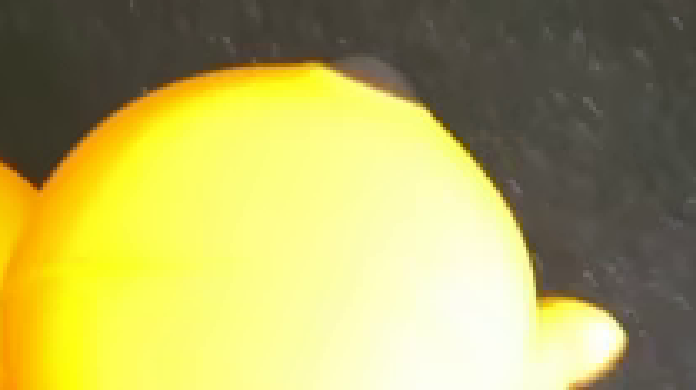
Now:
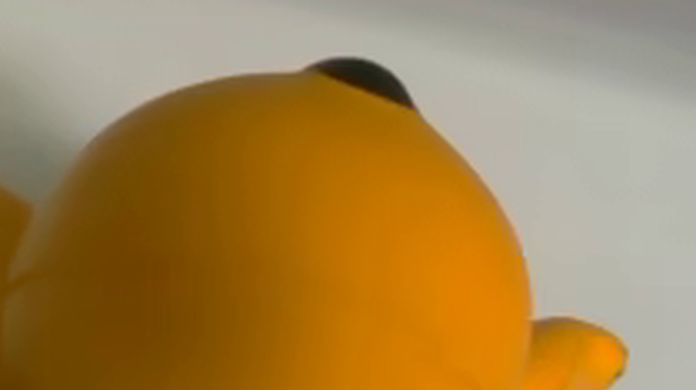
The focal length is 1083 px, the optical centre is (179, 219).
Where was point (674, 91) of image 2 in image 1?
out of view
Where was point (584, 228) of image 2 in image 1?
out of view
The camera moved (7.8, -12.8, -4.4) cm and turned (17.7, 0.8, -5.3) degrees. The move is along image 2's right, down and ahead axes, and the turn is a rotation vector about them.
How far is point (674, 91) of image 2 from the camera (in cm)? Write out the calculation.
Same point in image 1: out of view, so can't triangulate
Depth ≈ 27.9 cm
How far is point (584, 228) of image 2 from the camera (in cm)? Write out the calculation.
Same point in image 1: out of view, so can't triangulate
Depth ≈ 25.8 cm
